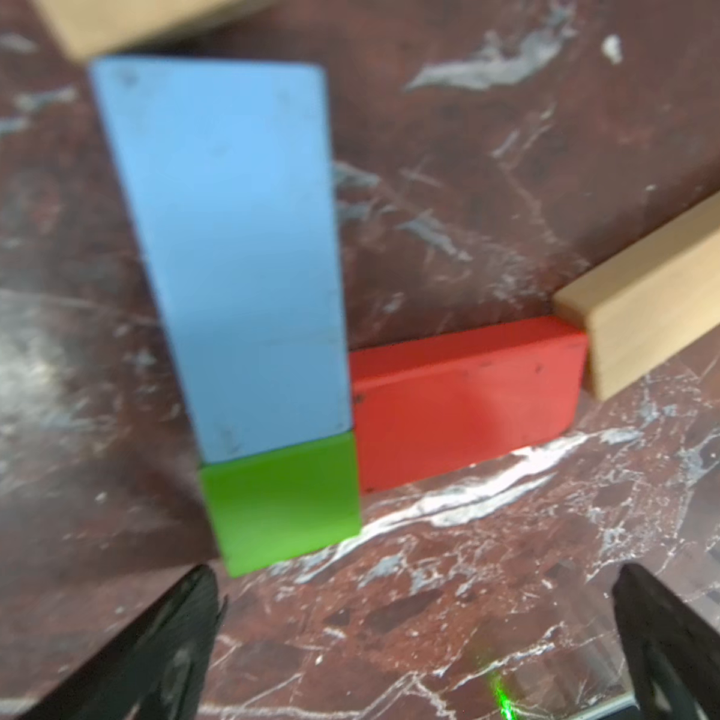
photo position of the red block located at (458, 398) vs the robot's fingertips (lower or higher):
Higher.
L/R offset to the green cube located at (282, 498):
Left 3cm.
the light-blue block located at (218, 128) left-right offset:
Left 3cm.
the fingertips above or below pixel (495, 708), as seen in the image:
Above.
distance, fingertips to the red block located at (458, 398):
4cm.
